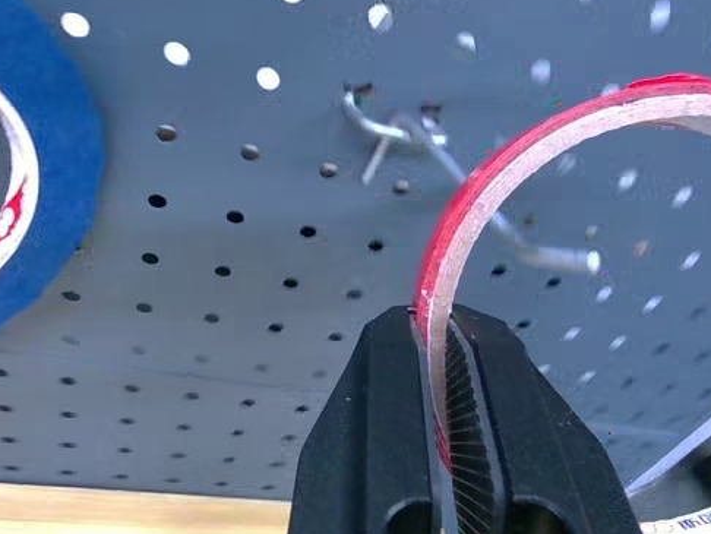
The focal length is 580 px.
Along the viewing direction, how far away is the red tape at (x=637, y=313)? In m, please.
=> I'd estimate 0.236 m.
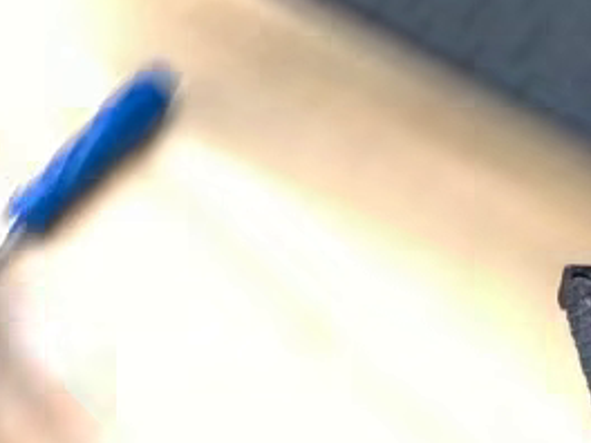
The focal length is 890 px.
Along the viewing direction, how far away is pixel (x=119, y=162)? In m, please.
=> I'd estimate 0.369 m.
